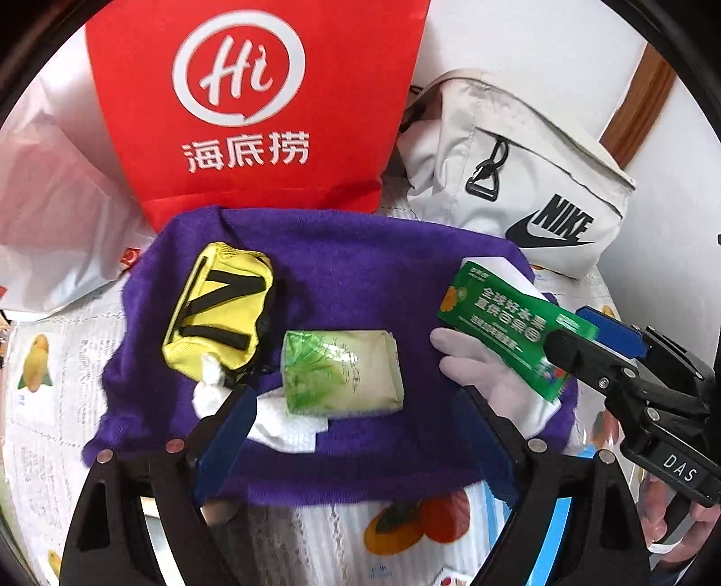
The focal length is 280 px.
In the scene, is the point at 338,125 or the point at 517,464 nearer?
the point at 517,464

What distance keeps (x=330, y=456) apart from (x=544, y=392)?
0.472ft

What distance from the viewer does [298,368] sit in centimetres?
16.4

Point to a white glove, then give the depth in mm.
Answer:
(482, 365), 171 mm

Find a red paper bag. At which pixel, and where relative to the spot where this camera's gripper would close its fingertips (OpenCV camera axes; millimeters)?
(271, 99), offset (-54, -170, 0)

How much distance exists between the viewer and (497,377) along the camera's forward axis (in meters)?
0.158

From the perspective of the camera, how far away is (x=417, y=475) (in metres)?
0.151

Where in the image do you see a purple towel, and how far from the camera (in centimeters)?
(343,271), 23.2 centimeters

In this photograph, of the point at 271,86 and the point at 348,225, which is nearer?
the point at 271,86

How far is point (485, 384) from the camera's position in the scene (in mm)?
162

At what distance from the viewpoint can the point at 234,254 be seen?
0.189m

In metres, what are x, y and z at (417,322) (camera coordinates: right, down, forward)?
(0.049, 0.008, 0.221)

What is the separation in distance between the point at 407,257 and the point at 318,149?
12.3 cm

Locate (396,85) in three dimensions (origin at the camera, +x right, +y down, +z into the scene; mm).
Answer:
(26, -149, 134)

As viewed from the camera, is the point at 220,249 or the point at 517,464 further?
the point at 220,249

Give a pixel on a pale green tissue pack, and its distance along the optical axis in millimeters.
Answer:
[343, 372], 167 millimeters

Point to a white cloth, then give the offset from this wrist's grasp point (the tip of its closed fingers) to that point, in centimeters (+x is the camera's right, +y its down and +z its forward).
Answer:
(289, 428), offset (-4.2, 3.8, 3.0)

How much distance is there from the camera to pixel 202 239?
0.646 feet

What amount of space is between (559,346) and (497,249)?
6.27 inches

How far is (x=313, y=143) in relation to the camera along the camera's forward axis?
16.8cm

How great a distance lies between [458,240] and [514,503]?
0.742 feet

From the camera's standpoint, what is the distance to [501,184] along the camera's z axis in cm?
21.1

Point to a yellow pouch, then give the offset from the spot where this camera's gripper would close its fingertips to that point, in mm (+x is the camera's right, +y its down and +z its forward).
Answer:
(221, 311), offset (-92, -36, 43)
